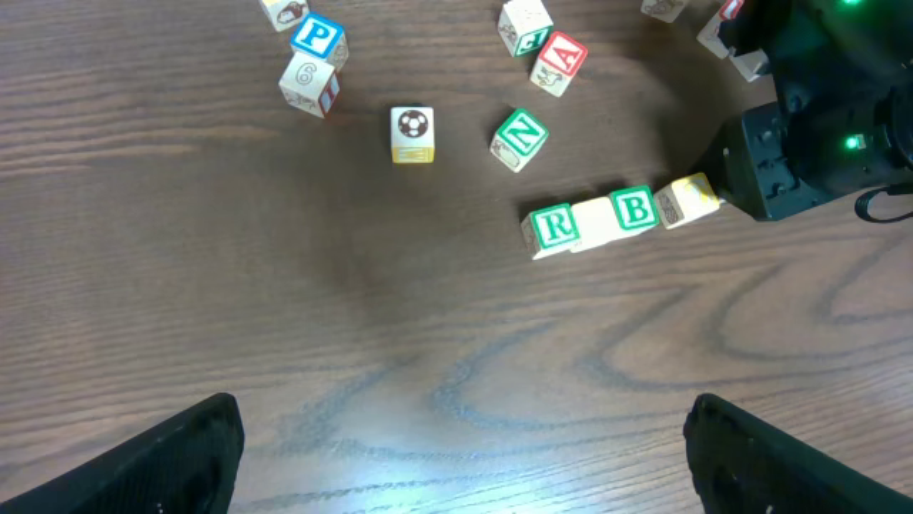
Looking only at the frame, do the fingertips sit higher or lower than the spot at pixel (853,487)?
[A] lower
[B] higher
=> B
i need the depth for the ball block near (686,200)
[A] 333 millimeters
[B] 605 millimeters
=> A
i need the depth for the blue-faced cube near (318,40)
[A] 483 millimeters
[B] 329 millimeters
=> B
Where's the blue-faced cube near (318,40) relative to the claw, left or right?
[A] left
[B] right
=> A
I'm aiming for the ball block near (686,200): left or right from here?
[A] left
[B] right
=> B
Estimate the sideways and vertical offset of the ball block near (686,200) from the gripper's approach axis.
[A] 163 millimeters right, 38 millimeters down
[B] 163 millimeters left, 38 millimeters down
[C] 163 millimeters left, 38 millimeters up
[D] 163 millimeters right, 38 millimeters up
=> A
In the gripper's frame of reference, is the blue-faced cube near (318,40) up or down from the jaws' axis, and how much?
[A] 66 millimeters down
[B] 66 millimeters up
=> B
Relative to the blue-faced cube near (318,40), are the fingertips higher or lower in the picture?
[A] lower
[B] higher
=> A
